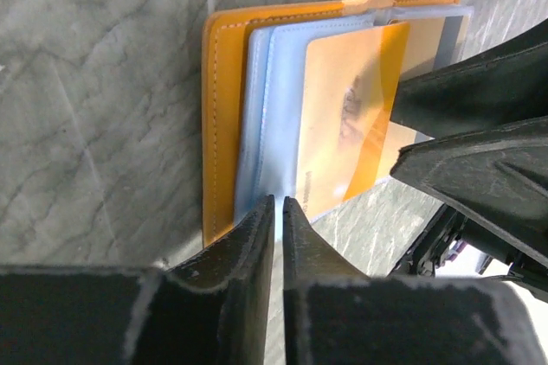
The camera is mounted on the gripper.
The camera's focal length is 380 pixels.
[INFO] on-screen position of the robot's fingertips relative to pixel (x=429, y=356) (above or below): above
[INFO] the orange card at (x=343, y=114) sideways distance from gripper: right by 2.6 centimeters
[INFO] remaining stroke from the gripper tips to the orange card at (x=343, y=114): 3.2 centimeters
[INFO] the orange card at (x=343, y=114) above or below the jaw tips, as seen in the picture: above
